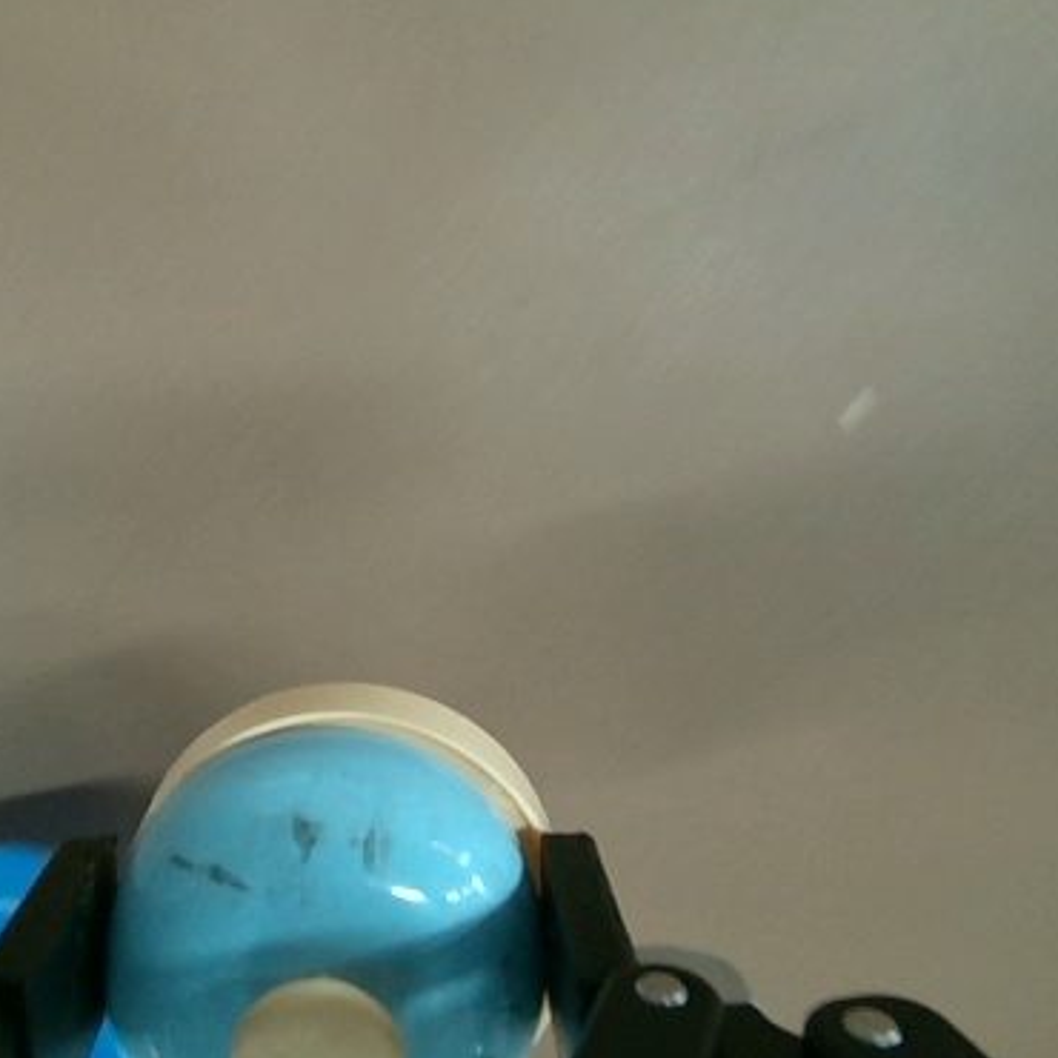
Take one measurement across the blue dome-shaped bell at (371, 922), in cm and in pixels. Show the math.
Real size ≈ 5.4 cm
Endpoints: (112, 922), (541, 922)
Apparent size = 541 − 112 = 429 px
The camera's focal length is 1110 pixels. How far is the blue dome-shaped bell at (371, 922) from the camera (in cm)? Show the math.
Distance from the camera = focal length × real size ÷ apparent size = 1110 × 5.4 ÷ 429 = 14.0 cm
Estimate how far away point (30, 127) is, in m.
0.252
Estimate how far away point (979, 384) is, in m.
0.263
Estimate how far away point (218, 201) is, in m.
0.255
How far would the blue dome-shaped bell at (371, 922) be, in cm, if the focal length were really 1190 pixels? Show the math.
Distance from the camera = focal length × real size ÷ apparent size = 1190 × 5.4 ÷ 429 = 15.0 cm
